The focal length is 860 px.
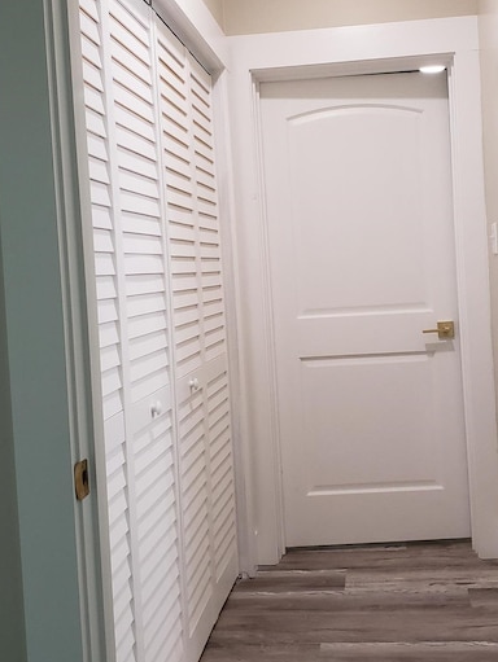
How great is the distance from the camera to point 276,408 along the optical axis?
363 centimetres

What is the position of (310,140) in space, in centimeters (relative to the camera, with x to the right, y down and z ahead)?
(26, -80, 358)

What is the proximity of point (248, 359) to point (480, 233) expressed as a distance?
3.43 ft

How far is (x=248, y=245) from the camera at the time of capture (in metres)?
3.46

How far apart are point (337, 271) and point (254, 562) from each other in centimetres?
123

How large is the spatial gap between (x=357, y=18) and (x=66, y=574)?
270cm

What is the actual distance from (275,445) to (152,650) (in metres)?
1.48

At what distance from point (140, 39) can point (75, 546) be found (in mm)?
1491

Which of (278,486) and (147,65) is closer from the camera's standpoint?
(147,65)

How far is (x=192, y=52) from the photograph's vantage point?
2.98 m

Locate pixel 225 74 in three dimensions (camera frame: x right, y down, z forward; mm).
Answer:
(-94, -999, 3314)

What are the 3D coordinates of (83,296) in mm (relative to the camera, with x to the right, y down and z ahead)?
(-239, -52, 1261)

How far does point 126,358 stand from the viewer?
2.03 meters

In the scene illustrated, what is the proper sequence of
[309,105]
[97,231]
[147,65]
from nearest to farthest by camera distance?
1. [97,231]
2. [147,65]
3. [309,105]

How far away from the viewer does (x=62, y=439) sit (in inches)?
48.3

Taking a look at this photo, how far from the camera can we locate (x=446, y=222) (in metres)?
3.54

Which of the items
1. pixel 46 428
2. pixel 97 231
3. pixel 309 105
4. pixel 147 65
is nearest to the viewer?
pixel 46 428

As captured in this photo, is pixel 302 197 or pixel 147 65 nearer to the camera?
pixel 147 65

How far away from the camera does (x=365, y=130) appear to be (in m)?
3.55

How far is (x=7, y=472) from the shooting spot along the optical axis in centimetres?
127

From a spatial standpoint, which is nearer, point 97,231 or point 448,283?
point 97,231

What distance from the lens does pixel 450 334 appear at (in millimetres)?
3565

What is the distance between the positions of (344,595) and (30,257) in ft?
7.72
